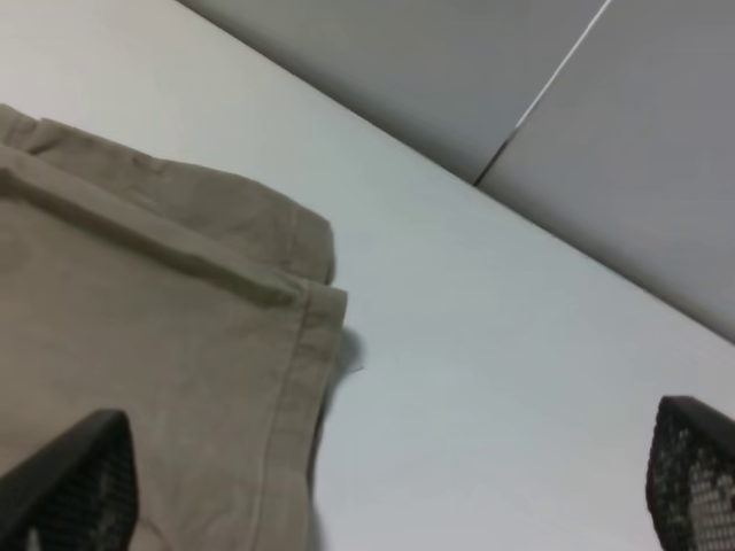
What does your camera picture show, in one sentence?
It shows folded brownish-grey cloth on a white surface next to a grey panel, with two dark gripper fingertips at the edges of the view.
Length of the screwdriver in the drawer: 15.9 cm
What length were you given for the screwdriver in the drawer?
15.9 cm
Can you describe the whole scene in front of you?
A folded piece of brownish-grey fabric with stitched edges lies on a plain white surface, at the left of the view. Behind the surface is a grey panel with a thin seam running across it. Dark, textured gripper fingers show at the lower left and lower right edges.
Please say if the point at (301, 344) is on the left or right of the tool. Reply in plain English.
The point at (301, 344) is positioned to the gripper's left.
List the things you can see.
Folded fabric, white surface, grey panel, gripper fingers
